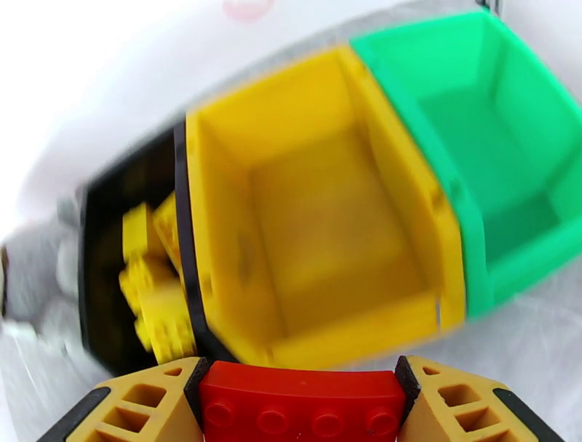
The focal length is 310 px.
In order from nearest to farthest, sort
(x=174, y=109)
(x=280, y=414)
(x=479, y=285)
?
(x=280, y=414) < (x=479, y=285) < (x=174, y=109)

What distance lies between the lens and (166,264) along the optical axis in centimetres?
23.5

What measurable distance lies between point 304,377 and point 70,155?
15.55 inches

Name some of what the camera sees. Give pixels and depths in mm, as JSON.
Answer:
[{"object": "red lego", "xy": [303, 407], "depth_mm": 65}, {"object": "yellow bin", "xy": [328, 232], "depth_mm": 215}]

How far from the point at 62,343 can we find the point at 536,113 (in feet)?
1.511

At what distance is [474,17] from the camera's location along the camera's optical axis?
0.493ft

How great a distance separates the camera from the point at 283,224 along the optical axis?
0.744 feet

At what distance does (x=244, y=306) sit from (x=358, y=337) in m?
0.062

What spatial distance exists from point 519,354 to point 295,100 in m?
0.234

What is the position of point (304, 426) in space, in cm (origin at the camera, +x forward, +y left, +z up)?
(6.5, -0.2, -5.1)

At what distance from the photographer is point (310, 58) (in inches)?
6.89

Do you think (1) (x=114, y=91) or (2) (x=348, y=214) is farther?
(1) (x=114, y=91)

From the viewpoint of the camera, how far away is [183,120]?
19.2cm

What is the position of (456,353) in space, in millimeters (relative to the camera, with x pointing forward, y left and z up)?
(163, -101, -84)

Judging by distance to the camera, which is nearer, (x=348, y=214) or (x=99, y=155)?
(x=348, y=214)

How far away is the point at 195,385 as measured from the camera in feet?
0.233

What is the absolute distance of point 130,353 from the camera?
194mm

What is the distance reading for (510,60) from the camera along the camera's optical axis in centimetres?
14.9
